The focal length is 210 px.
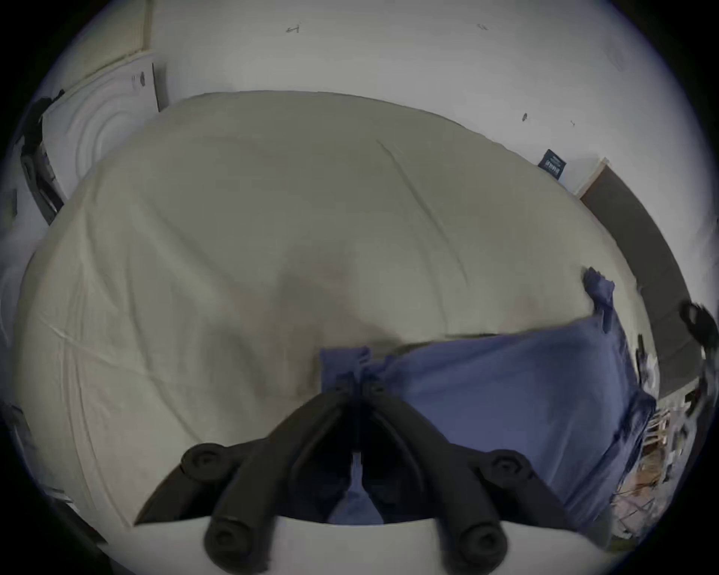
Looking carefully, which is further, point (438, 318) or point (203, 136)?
point (203, 136)

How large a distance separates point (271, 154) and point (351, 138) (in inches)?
5.06

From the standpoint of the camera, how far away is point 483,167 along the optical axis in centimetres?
34.2

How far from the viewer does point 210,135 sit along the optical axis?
0.233 metres

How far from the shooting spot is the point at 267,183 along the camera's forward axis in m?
0.180

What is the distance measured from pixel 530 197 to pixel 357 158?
1.300ft

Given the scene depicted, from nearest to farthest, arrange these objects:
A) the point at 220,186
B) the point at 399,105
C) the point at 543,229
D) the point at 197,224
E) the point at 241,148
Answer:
the point at 197,224 < the point at 220,186 < the point at 241,148 < the point at 543,229 < the point at 399,105

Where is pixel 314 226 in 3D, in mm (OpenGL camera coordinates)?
(-37, 50, -163)

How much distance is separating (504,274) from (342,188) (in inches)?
7.24

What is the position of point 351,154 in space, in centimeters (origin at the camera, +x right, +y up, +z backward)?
(-1.0, 17.2, -23.8)

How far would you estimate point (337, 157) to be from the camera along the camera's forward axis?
0.748ft

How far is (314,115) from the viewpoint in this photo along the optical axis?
322mm

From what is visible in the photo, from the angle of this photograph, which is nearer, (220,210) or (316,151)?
(220,210)

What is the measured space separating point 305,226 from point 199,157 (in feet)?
0.719

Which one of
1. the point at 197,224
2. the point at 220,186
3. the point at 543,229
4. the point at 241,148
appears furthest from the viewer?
the point at 543,229

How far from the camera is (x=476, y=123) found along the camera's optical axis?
615 mm

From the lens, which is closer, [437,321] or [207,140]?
[437,321]

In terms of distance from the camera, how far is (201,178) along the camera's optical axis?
0.173 metres

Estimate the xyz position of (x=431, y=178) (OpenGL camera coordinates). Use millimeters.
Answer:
(95, 146, -247)

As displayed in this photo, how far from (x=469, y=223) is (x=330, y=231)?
0.509 ft

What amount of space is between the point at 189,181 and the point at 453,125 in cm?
79.1

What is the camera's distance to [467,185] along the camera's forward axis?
0.263 metres

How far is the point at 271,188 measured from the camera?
0.584 ft
